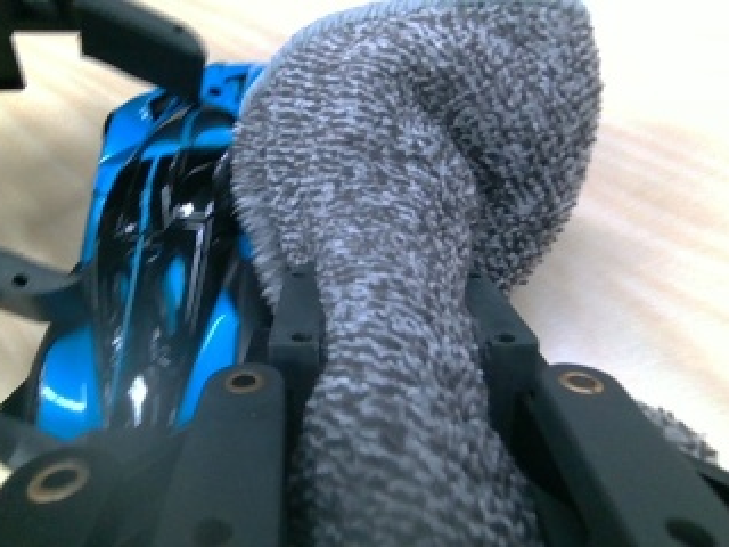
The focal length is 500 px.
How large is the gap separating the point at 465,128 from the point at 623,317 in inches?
2.86

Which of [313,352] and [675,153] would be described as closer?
[313,352]

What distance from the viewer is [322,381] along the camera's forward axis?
6.4 cm

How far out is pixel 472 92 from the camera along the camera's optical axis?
8.6cm

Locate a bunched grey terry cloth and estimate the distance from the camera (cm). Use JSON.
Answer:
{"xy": [415, 172], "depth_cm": 8.3}

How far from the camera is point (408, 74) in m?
0.085

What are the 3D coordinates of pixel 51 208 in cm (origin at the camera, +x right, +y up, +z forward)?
(-12.6, 2.6, 19.1)

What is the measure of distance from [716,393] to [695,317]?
1.9cm

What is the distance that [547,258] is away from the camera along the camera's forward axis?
0.463 feet

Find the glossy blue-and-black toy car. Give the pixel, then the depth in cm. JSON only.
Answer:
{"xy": [153, 263], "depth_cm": 12.3}

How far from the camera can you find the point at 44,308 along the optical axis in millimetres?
113

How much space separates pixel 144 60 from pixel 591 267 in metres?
0.147

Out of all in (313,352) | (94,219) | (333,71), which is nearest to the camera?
(313,352)

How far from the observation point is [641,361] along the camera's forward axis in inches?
4.86

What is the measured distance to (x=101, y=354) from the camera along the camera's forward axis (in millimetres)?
117

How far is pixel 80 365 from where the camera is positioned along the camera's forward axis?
0.118 meters

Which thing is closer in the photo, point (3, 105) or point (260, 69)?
point (260, 69)

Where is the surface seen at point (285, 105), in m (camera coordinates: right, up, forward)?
(-0.015, 0.032, 0.093)
